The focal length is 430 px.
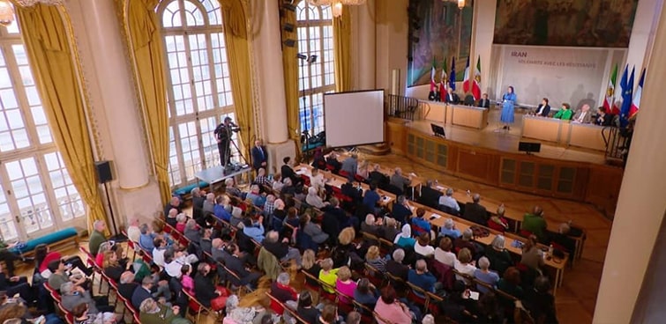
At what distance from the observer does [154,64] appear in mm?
8180

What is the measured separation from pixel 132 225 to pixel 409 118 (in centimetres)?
872

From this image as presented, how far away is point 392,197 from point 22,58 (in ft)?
22.0

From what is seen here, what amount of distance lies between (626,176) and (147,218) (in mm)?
8082

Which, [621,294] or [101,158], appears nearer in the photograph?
[621,294]

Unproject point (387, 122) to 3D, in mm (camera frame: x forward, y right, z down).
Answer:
(12625, 1614, -1158)

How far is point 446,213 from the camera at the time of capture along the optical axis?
7367mm

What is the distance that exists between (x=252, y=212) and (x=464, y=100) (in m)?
8.59

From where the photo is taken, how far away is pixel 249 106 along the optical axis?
33.7 feet

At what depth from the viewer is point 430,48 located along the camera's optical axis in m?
14.2

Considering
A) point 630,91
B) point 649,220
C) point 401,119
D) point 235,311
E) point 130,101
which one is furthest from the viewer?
point 401,119

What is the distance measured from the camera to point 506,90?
15.4 m

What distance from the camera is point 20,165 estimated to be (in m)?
7.29

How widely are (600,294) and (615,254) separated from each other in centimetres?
28

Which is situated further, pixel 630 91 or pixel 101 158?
pixel 630 91

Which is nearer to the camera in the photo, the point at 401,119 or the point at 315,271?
the point at 315,271

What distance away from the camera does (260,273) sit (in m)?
6.34

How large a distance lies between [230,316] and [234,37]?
665 cm

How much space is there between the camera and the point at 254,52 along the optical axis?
32.7 ft

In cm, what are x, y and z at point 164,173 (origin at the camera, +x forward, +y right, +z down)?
(876, -345, 24)

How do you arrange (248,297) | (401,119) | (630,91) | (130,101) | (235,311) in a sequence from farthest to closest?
1. (401,119)
2. (630,91)
3. (130,101)
4. (248,297)
5. (235,311)

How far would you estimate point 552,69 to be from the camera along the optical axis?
46.8 ft

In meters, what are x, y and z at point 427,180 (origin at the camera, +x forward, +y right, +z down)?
(8.18, 1.80, 0.36)
